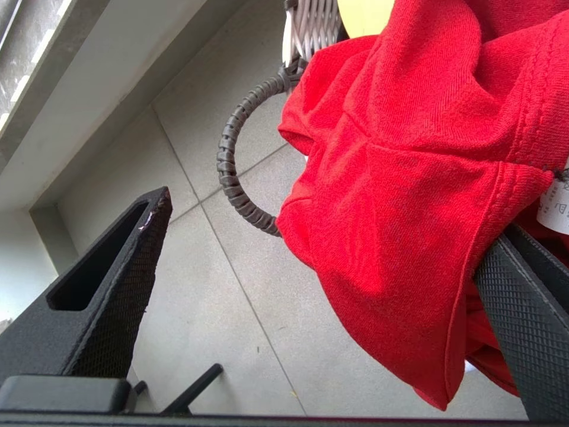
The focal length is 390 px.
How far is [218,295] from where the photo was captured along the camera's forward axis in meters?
0.861

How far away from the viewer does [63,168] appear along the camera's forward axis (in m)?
0.914

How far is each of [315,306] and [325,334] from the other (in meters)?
0.058

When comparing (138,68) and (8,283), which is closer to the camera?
(138,68)

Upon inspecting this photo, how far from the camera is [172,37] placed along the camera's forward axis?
62.2cm

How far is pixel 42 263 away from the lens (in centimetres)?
110.0

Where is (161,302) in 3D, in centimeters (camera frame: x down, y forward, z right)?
(23.2, 99.5, -32.2)

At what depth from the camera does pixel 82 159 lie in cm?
91.4

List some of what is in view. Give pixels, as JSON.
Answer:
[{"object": "garment", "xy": [434, 177]}]

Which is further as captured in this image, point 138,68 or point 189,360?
point 189,360

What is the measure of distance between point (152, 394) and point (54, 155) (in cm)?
77.4

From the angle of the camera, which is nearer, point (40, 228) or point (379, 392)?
point (379, 392)

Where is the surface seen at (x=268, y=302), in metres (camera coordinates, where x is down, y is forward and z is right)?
(0.182, 0.785, -0.035)

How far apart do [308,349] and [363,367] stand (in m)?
0.114

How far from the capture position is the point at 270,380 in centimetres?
84.5

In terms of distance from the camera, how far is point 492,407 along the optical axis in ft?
1.934

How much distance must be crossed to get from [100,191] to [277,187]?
1.791 ft

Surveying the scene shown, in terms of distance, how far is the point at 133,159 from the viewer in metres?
0.878
